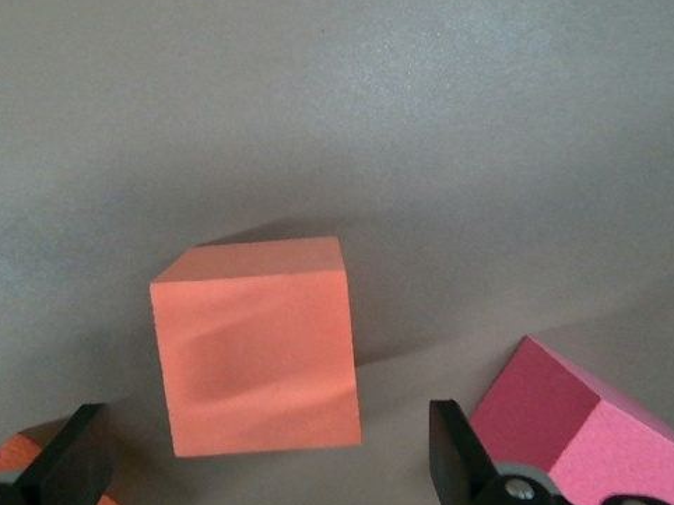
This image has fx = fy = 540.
- Moving the orange block at 252,316 toward the pink block at 547,417: is that a move to the left or to the right in this view?
- Right
- From the pink block at 547,417, which vertical direction in the image leads to the orange block at 252,316? Say up or down.
- Up
